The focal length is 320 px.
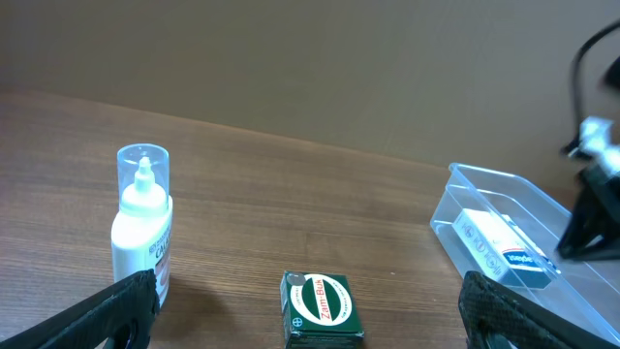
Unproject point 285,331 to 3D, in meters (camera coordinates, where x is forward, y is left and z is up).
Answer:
(0.267, 0.022, -0.132)

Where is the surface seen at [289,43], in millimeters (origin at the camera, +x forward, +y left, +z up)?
(533, 38, 225)

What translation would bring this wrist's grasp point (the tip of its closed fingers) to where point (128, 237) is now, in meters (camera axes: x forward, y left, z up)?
(0.097, 0.112, -0.004)

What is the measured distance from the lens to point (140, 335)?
0.087m

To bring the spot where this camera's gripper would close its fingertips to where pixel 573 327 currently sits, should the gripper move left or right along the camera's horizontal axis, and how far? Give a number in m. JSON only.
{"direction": "right", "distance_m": 0.053}

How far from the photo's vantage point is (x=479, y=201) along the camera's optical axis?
371 mm

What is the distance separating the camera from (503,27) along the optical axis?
0.545 metres

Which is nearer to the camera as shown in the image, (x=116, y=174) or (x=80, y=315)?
(x=80, y=315)

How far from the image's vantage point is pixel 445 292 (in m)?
0.358

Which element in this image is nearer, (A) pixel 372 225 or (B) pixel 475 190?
(B) pixel 475 190

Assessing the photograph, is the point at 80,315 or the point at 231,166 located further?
the point at 231,166

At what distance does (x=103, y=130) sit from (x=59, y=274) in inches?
11.17

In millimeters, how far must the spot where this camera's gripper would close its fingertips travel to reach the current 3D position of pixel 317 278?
207

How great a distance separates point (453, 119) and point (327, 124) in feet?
0.839

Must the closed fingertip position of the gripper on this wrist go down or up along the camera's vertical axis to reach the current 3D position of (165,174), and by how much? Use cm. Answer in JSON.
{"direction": "up", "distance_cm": 3.5}

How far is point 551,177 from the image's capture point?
0.730 meters

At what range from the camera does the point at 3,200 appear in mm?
315

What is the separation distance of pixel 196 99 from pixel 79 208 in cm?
29.7

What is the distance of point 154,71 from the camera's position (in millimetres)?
538

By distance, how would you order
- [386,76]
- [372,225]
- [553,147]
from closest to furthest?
[372,225], [386,76], [553,147]

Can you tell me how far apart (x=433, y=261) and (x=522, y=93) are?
0.431m

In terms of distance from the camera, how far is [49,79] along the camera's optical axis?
529 mm

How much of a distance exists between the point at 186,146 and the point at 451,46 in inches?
19.19

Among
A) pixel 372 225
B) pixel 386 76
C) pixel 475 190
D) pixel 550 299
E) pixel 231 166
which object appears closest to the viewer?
pixel 550 299

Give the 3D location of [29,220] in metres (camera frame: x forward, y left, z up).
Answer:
(0.302, 0.273, -0.044)

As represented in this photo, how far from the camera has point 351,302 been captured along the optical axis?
0.276 metres

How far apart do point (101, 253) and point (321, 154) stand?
0.386 metres
